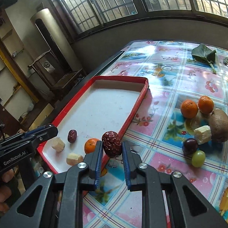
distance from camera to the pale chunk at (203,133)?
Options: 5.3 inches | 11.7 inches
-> 5.3 inches
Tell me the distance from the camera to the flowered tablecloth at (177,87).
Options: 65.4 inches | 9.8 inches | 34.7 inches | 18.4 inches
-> 9.8 inches
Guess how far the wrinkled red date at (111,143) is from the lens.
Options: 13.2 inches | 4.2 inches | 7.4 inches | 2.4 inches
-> 4.2 inches
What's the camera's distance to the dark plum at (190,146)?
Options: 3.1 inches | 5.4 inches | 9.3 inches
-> 5.4 inches
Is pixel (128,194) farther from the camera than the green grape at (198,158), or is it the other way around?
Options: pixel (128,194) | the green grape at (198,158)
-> pixel (128,194)
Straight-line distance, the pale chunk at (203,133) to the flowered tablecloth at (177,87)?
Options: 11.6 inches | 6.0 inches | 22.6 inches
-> 6.0 inches
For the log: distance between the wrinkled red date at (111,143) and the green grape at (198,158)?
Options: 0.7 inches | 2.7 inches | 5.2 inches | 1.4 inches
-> 5.2 inches
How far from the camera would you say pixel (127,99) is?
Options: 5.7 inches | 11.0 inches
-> 11.0 inches
